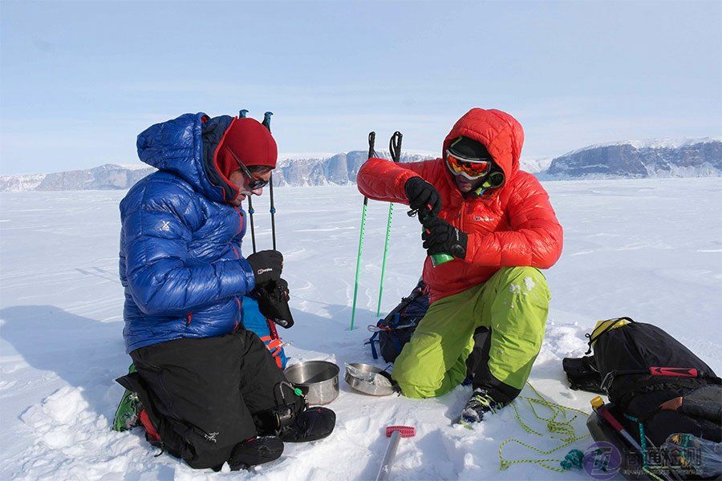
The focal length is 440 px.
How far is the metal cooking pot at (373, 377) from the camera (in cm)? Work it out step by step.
Endpoints: (344, 376), (392, 382)
Physical span ≈ 32.2 cm
Apparent span = sqrt((392 - 344)^2 + (382 - 376)^2) = 48 px
Distance from the camera = focal length * physical span / apparent span = 440 * 32.2 / 48 = 295.2 cm
